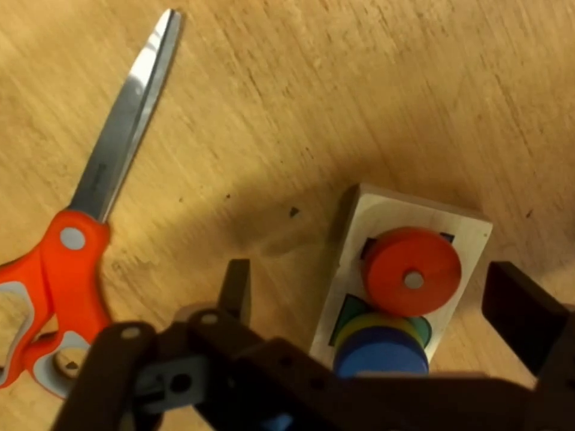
**Question:** Is the orange circle at (390, 276) at a shallower depth than the spot at pixel (176, 313)?
1. No
2. Yes
**Answer:** 2

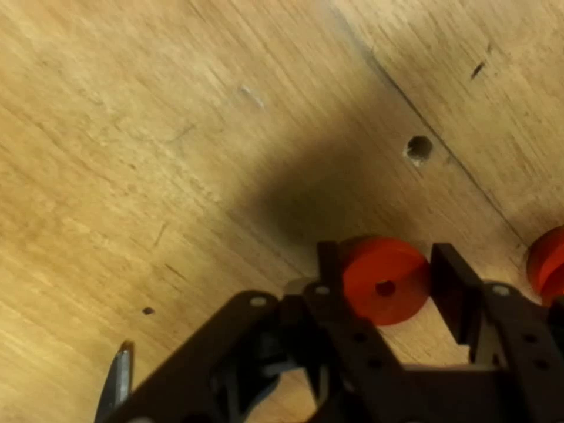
**Question:** Is the spot at pixel (382, 349) at a shallower depth than the spot at pixel (272, 239)?
1. No
2. Yes
**Answer:** 2

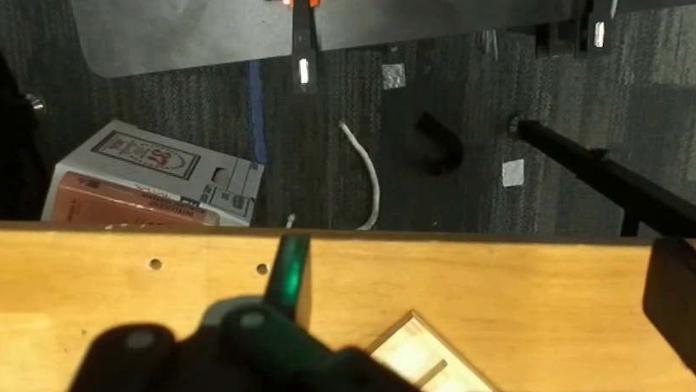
**Question:** Is the printed carton at (155, 171) at a shallower depth than the spot at pixel (87, 57)?
1. Yes
2. No
**Answer:** 2

